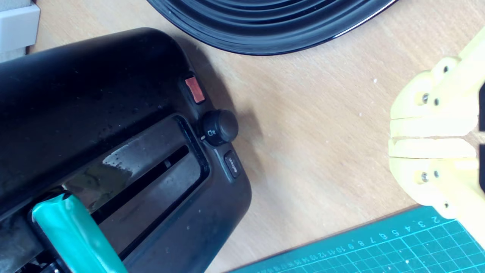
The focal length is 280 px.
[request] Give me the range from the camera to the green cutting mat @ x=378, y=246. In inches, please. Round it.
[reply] about 15 inches
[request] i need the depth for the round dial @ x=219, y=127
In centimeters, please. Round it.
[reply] about 32 centimeters
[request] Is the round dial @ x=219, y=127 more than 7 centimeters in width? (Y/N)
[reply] N
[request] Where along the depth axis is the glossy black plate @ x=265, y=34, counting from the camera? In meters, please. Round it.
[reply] about 0.32 meters
